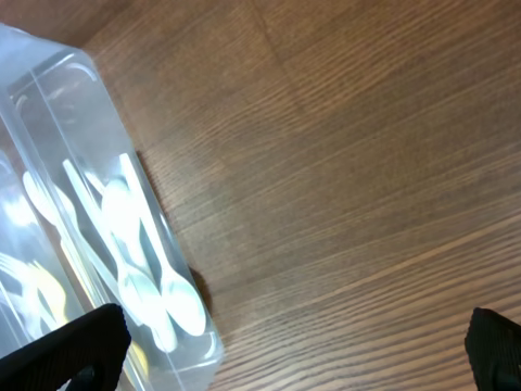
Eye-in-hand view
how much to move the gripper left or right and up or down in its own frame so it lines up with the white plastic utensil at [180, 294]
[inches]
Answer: In the gripper frame, pointing the fingers straight at the white plastic utensil at [180, 294] calls for a shift of 4.0 inches to the left and 5.4 inches down.
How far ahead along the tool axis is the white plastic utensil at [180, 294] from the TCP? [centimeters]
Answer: Estimated 17.0 centimeters.
